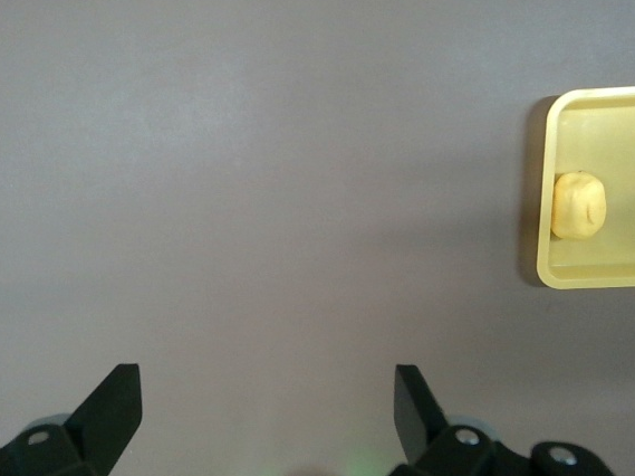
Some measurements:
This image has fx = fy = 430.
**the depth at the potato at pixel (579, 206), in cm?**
54.5

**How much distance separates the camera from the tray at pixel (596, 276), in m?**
0.590

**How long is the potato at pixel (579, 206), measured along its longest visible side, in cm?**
8.8

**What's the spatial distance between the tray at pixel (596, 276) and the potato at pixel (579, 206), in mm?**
117

